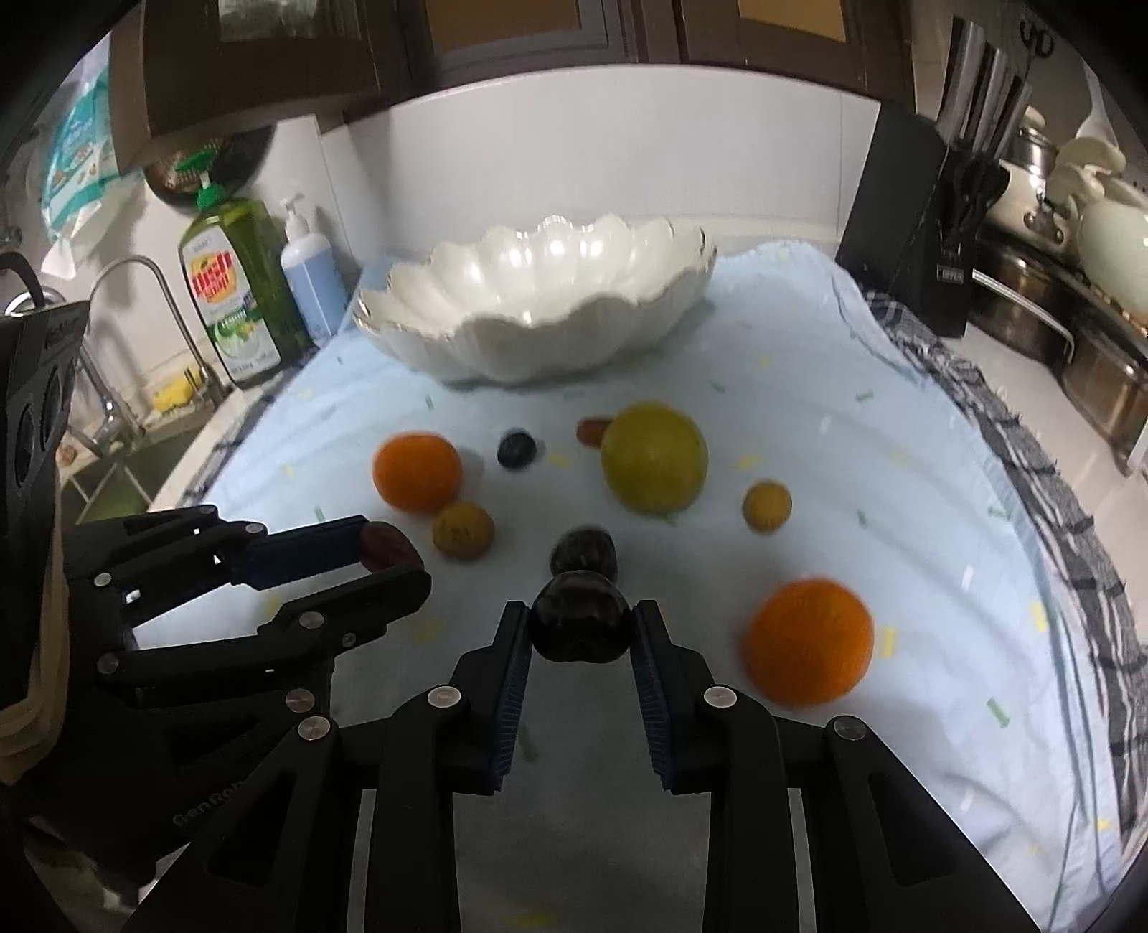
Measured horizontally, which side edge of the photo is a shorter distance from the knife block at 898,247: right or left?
right
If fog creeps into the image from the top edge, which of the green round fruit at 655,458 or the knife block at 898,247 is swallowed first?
the knife block
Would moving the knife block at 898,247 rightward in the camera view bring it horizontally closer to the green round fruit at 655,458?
no
